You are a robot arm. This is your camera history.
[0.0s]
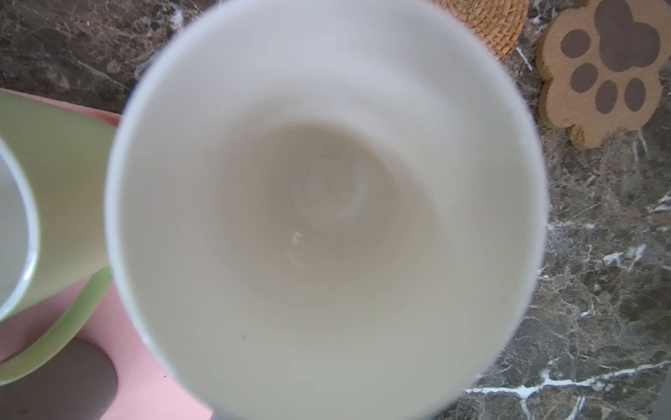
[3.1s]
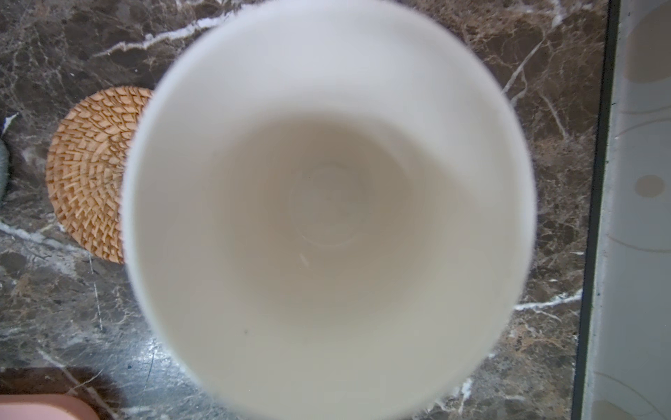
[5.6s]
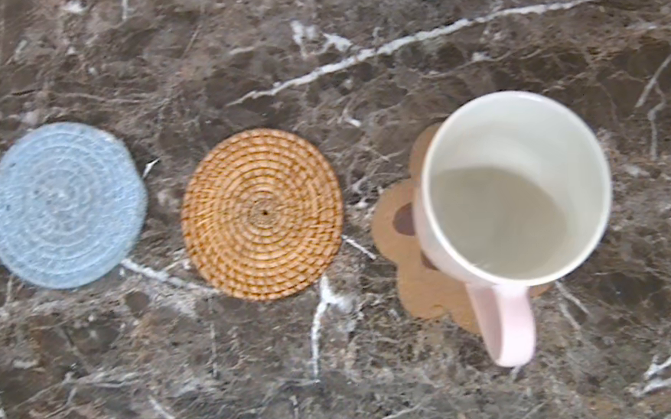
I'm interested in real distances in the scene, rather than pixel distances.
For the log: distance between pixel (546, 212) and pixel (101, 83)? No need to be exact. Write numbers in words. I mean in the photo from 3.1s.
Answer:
three hundred twenty millimetres
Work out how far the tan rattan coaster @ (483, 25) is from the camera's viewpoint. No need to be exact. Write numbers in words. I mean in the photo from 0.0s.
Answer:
one hundred seventy-nine millimetres
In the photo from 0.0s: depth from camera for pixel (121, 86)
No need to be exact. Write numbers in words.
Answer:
one hundred sixty-six millimetres
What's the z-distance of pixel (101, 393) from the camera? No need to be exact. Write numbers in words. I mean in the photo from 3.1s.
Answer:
one hundred sixty-six millimetres
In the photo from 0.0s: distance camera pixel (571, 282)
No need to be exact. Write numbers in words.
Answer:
two hundred twenty-five millimetres
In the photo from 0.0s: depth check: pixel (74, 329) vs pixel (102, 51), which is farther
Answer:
pixel (102, 51)
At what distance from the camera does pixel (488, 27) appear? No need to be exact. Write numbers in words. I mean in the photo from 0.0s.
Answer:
one hundred eighty millimetres
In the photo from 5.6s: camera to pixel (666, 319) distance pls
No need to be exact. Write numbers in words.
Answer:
three hundred twenty-three millimetres
